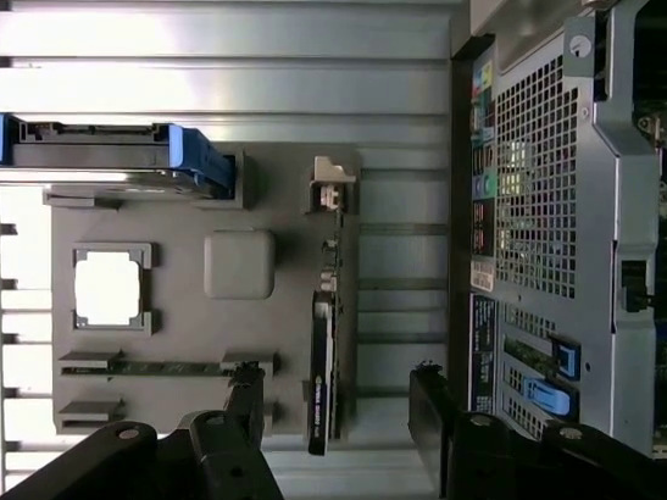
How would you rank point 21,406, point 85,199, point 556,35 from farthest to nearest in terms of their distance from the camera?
1. point 21,406
2. point 85,199
3. point 556,35

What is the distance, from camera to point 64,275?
33.0 cm

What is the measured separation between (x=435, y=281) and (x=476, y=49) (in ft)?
0.522

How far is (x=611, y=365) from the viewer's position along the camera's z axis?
0.620 feet

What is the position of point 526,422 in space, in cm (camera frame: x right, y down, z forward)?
(11.8, 10.6, 30.2)

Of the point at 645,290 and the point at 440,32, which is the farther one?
the point at 440,32

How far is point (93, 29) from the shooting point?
331 millimetres

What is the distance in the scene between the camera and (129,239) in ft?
1.091

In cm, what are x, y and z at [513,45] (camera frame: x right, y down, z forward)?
(10.6, -12.1, 28.4)

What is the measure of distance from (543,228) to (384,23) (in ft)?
0.635

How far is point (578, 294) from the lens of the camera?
211 millimetres

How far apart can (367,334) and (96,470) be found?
0.281 meters

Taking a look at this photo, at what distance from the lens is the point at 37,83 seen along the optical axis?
13.02 inches

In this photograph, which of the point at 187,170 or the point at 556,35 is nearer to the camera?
the point at 187,170

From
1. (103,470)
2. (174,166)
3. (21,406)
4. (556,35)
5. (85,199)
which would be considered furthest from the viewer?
(21,406)

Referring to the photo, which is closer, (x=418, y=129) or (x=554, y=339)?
(x=554, y=339)

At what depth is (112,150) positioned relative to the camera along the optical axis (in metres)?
0.185

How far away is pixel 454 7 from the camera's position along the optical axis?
34.2 cm

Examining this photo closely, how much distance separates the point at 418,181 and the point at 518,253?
104 millimetres

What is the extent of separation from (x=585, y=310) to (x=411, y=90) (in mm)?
204

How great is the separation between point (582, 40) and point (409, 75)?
16.0 cm

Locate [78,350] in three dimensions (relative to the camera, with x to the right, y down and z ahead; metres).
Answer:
(-0.181, 0.071, 0.331)

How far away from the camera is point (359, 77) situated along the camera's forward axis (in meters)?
0.343
